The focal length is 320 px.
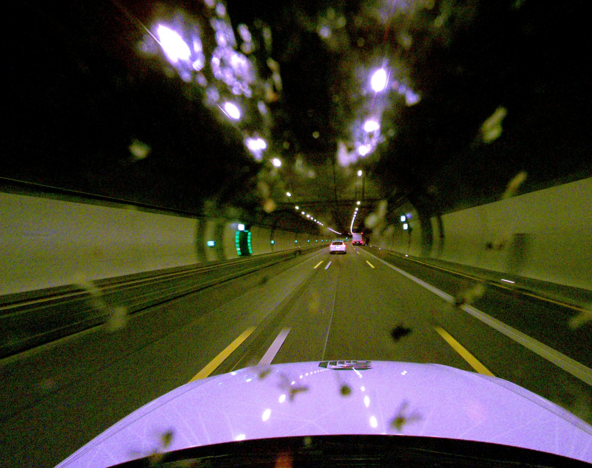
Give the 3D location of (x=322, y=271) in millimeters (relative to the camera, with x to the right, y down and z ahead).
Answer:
(1375, 1815, 15995)

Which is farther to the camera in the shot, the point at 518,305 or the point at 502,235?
the point at 502,235

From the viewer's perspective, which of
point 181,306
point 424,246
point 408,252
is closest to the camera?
point 181,306

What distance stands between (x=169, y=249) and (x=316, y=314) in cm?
1513

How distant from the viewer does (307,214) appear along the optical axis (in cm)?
4377

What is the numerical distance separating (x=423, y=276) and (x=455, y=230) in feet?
25.1

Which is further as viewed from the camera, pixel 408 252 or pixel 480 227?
pixel 408 252

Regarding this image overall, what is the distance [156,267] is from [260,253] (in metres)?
18.7

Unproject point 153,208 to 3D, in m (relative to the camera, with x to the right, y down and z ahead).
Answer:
(-7.13, -1.27, 17.79)

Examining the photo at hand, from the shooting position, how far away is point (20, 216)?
37.3ft

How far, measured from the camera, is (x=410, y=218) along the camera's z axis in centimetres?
2818

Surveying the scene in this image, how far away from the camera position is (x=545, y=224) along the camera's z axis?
974cm

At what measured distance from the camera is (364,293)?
9.06m

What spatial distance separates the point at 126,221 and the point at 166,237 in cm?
355

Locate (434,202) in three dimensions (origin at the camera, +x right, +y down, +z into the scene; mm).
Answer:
(9494, -2115, 20962)

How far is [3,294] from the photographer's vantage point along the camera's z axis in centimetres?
1058

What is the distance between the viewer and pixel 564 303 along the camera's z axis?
6576mm

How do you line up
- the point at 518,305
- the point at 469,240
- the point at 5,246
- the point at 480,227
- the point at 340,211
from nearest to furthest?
the point at 518,305, the point at 5,246, the point at 480,227, the point at 469,240, the point at 340,211

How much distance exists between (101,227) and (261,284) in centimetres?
765

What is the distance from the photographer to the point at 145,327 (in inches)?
246

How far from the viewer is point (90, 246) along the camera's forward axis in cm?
1413

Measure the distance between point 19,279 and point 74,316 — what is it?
6812 millimetres

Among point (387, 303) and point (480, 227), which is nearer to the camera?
point (387, 303)
